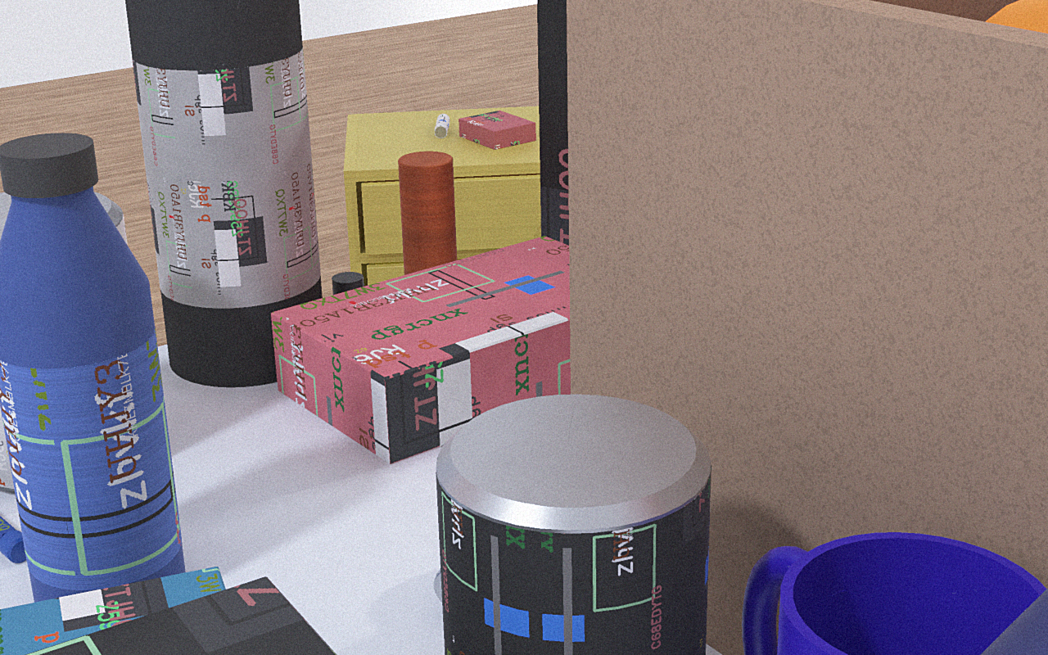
Relative to the camera, the box at pixel x=431, y=347 sits at a depth of 65 cm.
From the lens, the cylinder at pixel x=427, y=210 is about 77 cm away.
Taking depth into account, the box at pixel x=431, y=347 and the cylinder at pixel x=427, y=210 are 14 cm apart.
The camera sees the surface at x=405, y=550 at a depth of 57 cm.
